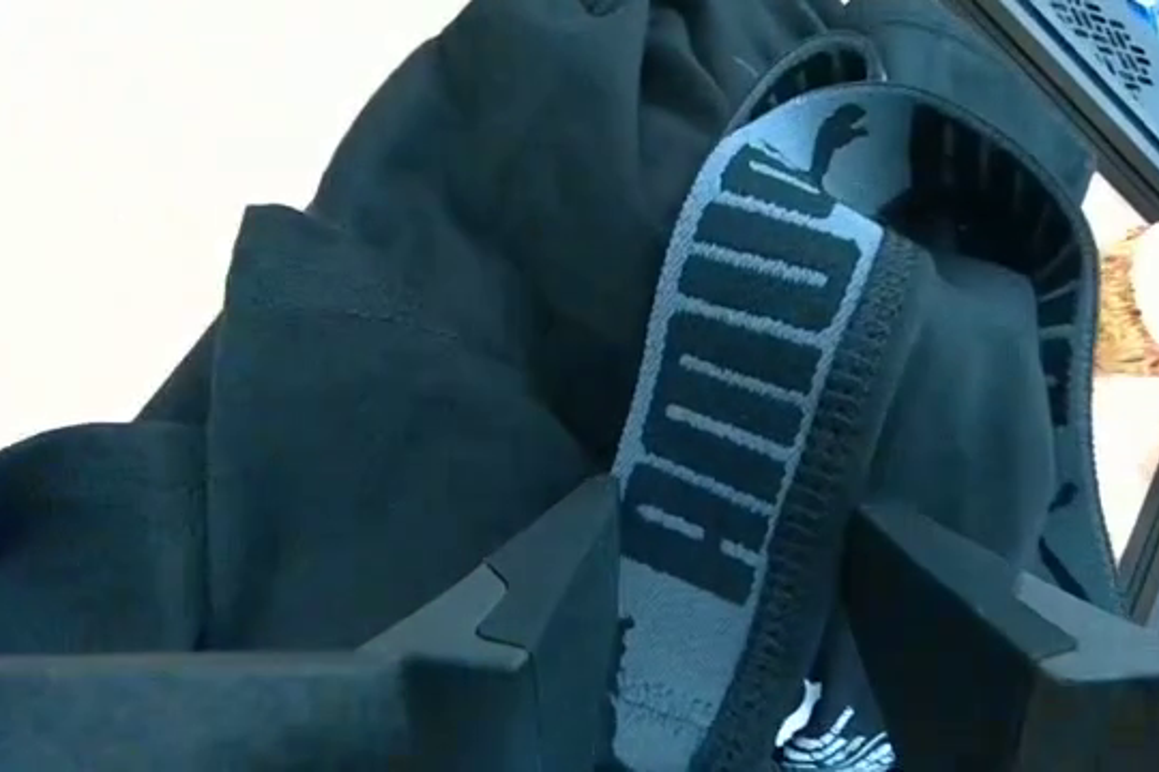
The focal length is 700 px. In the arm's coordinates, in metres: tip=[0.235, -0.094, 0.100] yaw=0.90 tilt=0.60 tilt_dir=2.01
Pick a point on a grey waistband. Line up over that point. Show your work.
Grey waistband: at (741, 367)
Going straight down, the gripper lands at: (733, 506)
Gap right in the picture ≈ -0.005 m
Gap up in the picture ≈ 0.019 m
Picture right, in the arm's axes = (cos(yaw), sin(yaw)) = (cos(0.90), sin(0.90)) = (0.622, 0.783)
Picture up, in the arm's axes = (-sin(yaw), cos(yaw)) = (-0.783, 0.622)
Move = gap right × picture right + gap up × picture up = -0.005 × (0.622, 0.783) + 0.019 × (-0.783, 0.622) = (-0.018, 0.008) m
Target = tip + move = (0.235, -0.094) + (-0.018, 0.008) = (0.217, -0.086) m
Length of the move = √((-0.018)² + 0.008²) = 0.01970 m
Already lined up (within 0.02 m)? 0.01970 < 0.02, so yes
